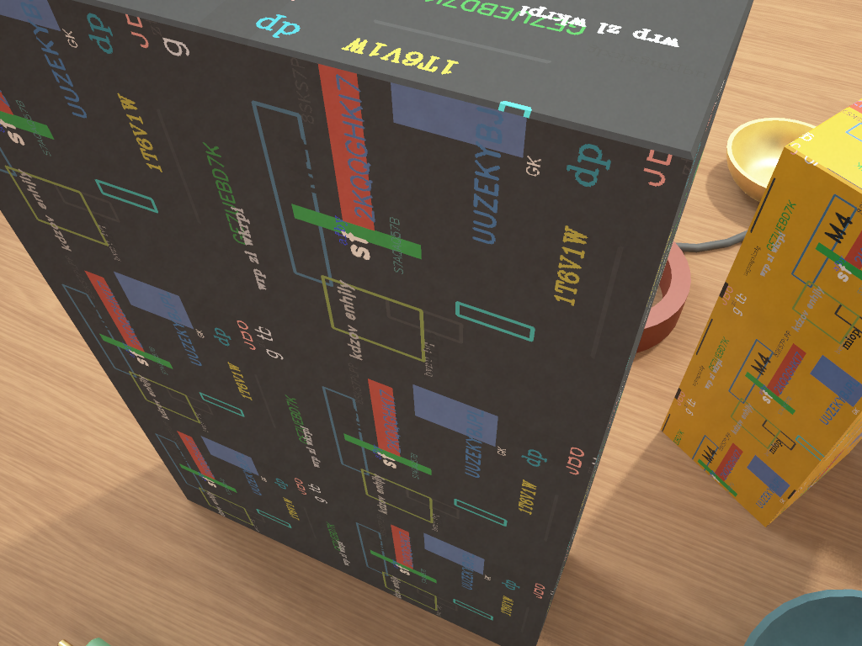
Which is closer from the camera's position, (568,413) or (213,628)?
(568,413)

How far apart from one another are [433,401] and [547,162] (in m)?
0.093

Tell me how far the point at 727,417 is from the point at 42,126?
12.23 inches

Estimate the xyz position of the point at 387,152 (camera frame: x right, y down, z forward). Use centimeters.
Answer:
(-0.8, -3.2, 14.0)

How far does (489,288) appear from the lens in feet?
0.515

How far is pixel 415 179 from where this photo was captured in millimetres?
142

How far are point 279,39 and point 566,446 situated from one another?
11.7 cm

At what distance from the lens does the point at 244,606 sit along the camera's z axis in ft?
1.185

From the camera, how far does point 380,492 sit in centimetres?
26.9

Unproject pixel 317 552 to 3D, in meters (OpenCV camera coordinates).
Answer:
(-0.055, 0.111, 0.363)

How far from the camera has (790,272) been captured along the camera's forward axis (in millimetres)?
285

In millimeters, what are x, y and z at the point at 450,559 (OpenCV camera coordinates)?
(8, 92, 290)

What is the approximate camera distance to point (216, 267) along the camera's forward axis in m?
0.200

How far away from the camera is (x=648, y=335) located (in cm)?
43.6

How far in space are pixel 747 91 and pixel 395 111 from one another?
560 mm

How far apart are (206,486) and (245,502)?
0.023 m

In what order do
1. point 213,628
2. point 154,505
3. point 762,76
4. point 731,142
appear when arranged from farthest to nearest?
point 762,76 → point 731,142 → point 154,505 → point 213,628

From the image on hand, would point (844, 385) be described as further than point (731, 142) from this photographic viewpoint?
No

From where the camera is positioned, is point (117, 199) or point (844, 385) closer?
point (117, 199)

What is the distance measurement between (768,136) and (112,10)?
0.506 m

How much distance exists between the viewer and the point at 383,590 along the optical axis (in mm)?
363

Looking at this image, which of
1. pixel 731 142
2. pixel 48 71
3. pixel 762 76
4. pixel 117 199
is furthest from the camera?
pixel 762 76

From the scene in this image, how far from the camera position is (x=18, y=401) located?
1.431ft
